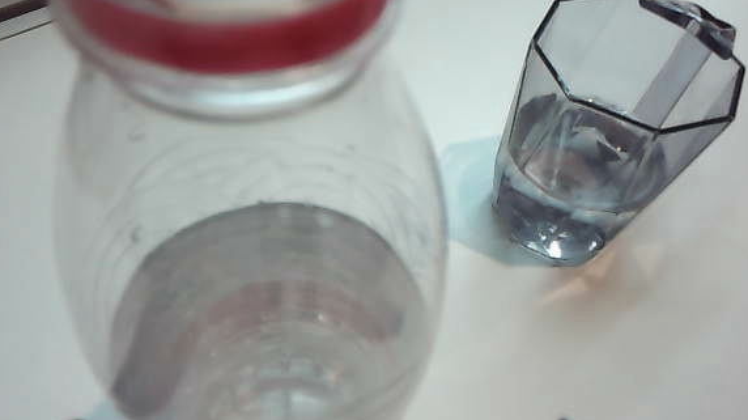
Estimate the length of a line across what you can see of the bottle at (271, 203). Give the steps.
Real span ≈ 18.7 cm
Edge pixels: (56, 213), (441, 196)
Apparent span = √((441 − 56)² + (213 − 196)²) = 385 px
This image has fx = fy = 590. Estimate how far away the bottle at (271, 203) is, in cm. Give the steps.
Distance = focal length × real span / apparent span = 590 × 18.7 / 385 = 28.7 cm
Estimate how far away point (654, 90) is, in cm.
26.2
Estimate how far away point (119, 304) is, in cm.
25.8
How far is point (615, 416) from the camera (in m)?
0.244
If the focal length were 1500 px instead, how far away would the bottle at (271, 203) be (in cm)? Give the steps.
Distance = focal length × real span / apparent span = 1500 × 18.7 / 385 = 72.9 cm
